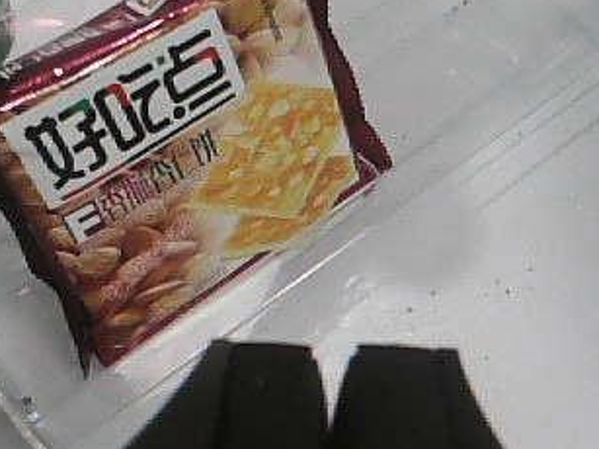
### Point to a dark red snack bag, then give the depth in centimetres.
(x=176, y=151), 33.4 cm

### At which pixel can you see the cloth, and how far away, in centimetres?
no cloth in this image

